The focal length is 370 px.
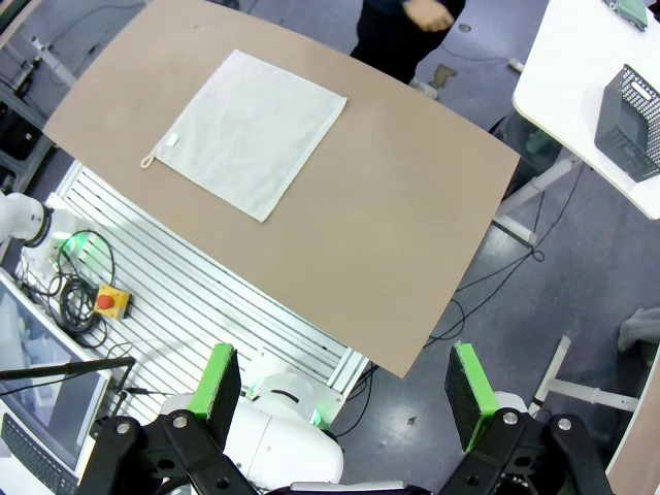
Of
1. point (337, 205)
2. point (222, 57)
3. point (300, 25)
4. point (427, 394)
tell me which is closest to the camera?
point (337, 205)

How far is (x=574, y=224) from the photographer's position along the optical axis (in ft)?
5.59

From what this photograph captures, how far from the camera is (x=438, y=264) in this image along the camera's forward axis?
2.530 ft

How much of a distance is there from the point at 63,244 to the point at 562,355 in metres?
2.08

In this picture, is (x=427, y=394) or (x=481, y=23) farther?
(x=481, y=23)

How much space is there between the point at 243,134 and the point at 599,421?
7.086ft

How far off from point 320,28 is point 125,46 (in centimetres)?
135.6

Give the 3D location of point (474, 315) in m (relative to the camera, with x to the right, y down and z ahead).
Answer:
(0.659, 0.274, 1.635)

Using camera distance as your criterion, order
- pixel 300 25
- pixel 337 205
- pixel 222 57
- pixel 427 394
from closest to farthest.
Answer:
pixel 337 205, pixel 222 57, pixel 427 394, pixel 300 25

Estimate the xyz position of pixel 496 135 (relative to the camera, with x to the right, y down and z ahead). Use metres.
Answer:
(0.657, -0.481, 1.349)

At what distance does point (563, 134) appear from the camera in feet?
2.76

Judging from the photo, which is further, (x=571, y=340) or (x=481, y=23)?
(x=481, y=23)

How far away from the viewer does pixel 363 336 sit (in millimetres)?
746

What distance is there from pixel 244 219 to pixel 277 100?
0.30 m

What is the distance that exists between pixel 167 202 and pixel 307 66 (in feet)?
1.56

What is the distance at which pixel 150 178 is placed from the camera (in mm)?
799

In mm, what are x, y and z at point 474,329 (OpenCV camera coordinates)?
(658, 340, 1624)

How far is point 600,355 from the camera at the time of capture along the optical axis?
1588mm

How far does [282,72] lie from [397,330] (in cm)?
66.6

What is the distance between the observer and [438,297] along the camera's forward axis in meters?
0.76

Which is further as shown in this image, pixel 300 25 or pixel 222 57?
pixel 300 25

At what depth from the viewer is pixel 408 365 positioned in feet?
2.42

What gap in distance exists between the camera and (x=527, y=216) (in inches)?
67.37
